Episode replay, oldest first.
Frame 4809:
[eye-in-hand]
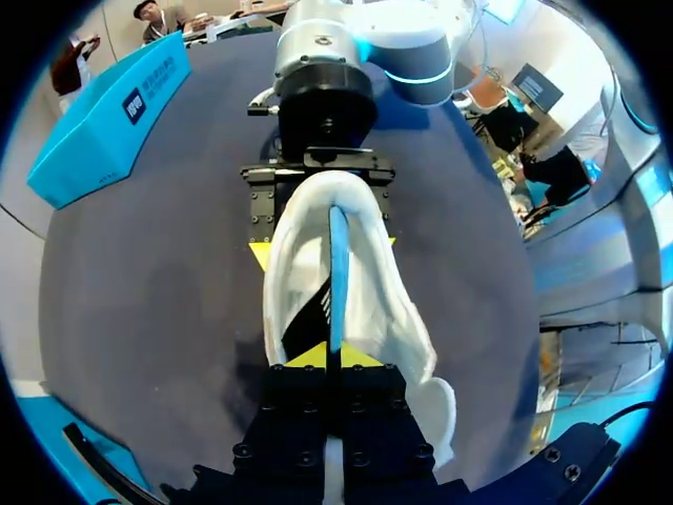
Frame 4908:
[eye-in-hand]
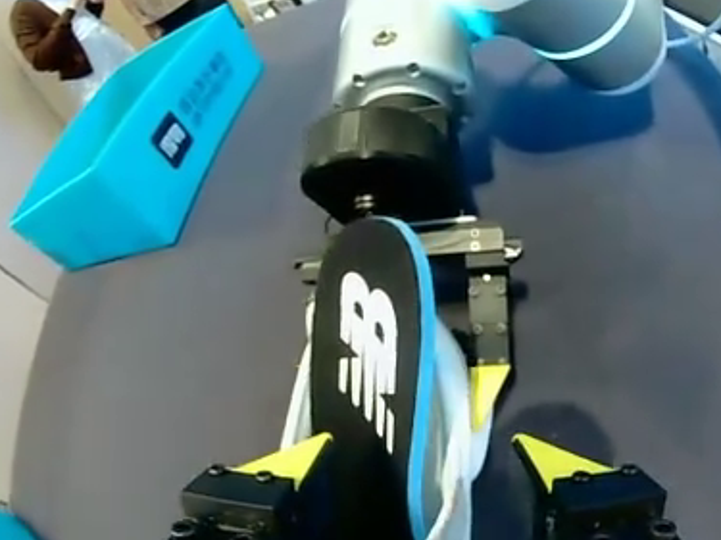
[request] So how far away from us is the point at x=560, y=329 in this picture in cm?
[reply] 23.6
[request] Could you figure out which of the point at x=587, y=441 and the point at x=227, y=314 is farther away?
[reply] point at x=227, y=314
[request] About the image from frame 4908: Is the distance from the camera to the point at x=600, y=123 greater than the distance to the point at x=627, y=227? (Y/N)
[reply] Y
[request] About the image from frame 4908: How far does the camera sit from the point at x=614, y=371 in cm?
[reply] 20.7
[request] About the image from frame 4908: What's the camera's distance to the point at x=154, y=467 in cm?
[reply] 29.9
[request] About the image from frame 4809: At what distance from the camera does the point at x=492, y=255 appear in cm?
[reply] 26.1
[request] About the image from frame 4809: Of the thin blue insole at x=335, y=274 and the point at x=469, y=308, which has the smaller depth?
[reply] thin blue insole at x=335, y=274
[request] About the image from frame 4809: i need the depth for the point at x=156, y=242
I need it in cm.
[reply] 20.1
